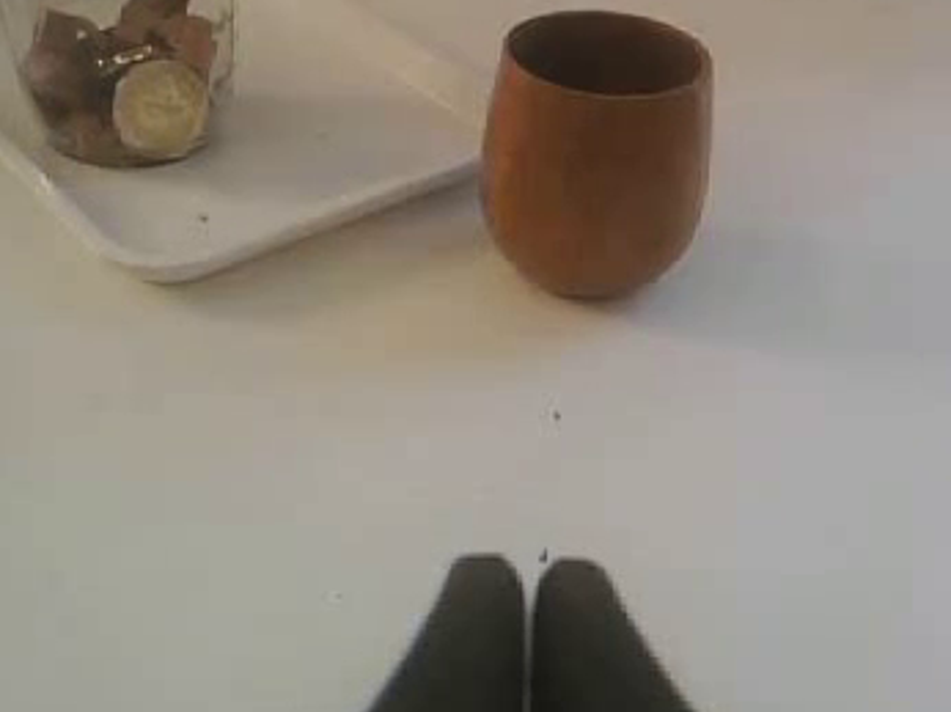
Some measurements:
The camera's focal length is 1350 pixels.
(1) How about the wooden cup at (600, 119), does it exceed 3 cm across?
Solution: yes
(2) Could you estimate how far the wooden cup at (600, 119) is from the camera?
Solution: In this image, the depth of the wooden cup at (600, 119) is roughly 39.5 cm.
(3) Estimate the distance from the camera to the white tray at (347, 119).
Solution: The distance between the lens and the white tray at (347, 119) is 53.9 cm.
